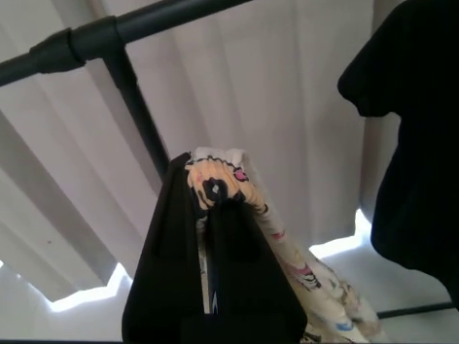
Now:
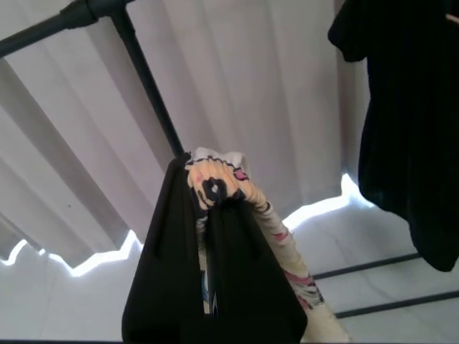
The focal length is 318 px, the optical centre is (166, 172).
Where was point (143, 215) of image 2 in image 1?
[132, 246]
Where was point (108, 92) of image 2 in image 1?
[100, 120]
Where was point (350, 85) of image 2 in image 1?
[373, 123]
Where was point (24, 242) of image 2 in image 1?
[2, 263]
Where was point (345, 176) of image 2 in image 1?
[359, 213]
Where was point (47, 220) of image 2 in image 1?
[27, 248]
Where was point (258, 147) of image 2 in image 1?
[266, 184]
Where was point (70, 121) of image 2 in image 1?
[55, 149]
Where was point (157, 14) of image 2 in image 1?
[161, 36]
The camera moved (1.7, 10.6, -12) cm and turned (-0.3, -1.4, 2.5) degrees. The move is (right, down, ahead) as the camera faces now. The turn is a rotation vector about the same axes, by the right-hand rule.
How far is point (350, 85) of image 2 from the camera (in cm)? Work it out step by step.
Same point in image 1: (373, 123)
Lens distortion: small
Without the rotation = (373, 123) rotated by (0.3, 1.4, -2.5) degrees = (382, 111)
Disparity in x = 382 - 350 = 32 px
Pixels from centre = 382 - 166 = 216 px
Depth = (focal length × move right - pixels from centre × move ahead) / disparity = (318 × 1.7 - 216 × (-12)) / 32 = (540.6 - (-2592)) / 32 = 3132.6 / 32 = 97.9 cm
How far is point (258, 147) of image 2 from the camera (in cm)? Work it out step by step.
Same point in image 1: (266, 184)
Lens distortion: small
Without the rotation = (266, 184) rotated by (0.3, 1.4, -2.5) degrees = (275, 178)
Disparity in y = 178 - 147 = 31 px
Pixels from centre = 178 - 172 = 6 px
Depth = (focal length × move down - pixels from centre × move ahead) / disparity = (318 × 10.6 - 6 × (-12)) / 31 = (3370.8 - (-72)) / 31 = 3442.8 / 31 = 111.1 cm
